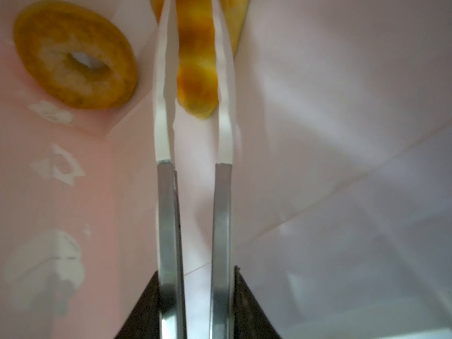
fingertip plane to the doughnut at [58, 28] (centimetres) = 12.4
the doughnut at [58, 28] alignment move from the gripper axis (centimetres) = 11.0 to the left, 11.5 up
